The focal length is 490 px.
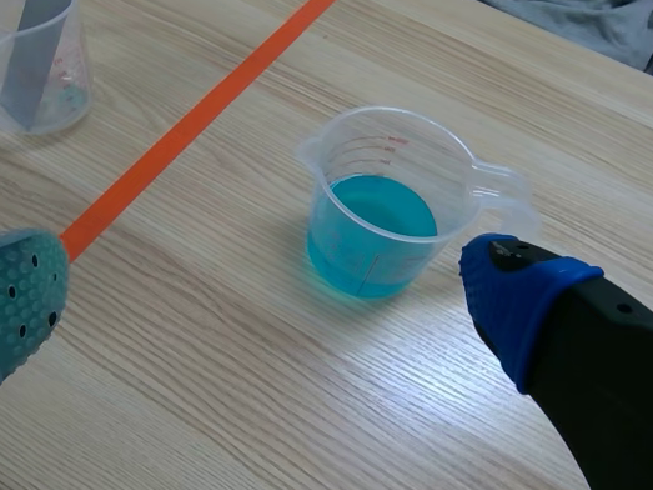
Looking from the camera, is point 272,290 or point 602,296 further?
point 272,290

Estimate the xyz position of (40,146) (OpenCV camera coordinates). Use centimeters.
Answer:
(-20.7, -7.1, 34.3)

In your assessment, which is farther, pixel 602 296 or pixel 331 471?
pixel 331 471

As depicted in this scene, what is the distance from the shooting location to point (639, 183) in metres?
0.40

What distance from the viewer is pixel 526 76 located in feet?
1.48

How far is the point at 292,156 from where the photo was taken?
1.212 feet

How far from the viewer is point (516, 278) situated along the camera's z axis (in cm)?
9.5

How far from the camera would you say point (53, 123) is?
13.05 inches

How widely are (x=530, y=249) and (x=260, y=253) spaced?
0.24m

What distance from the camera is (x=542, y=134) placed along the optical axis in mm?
418

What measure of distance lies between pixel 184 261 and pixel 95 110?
0.498 feet

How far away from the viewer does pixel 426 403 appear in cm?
29.1

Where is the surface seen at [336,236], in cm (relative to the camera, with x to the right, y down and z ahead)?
(0.5, -0.5, 27.3)

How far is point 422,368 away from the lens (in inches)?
11.86

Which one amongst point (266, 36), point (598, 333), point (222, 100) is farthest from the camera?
point (266, 36)

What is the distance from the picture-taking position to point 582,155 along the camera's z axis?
0.41 m

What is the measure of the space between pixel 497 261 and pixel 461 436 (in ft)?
0.71

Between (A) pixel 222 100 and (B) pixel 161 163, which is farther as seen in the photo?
(A) pixel 222 100

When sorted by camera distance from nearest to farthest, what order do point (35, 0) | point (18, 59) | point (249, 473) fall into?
point (249, 473), point (18, 59), point (35, 0)

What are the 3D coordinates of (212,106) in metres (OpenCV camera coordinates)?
(-0.090, -0.110, 0.384)

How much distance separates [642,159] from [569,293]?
412 millimetres

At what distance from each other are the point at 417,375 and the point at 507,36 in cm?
35.8

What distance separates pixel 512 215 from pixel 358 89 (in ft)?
0.54
